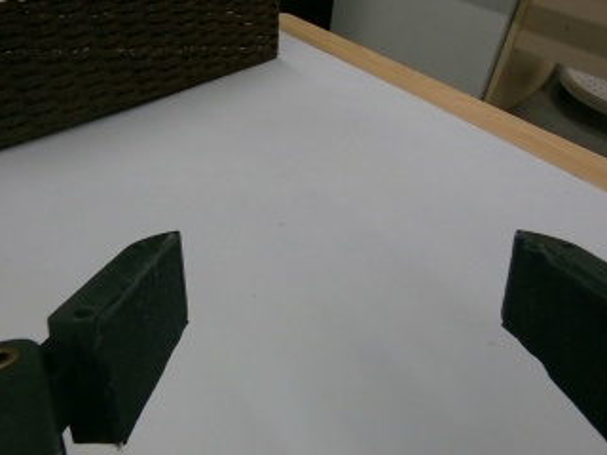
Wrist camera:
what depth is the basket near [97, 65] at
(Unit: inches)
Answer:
Around 15.4 in
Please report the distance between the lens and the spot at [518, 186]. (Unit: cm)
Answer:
Around 37.4 cm
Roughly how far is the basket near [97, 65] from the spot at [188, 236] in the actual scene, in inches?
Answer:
Around 8.1 in
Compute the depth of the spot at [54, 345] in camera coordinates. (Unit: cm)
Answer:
Around 6.5 cm
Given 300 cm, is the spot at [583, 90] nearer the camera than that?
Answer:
Yep
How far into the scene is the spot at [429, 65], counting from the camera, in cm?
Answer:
Around 155.1 cm
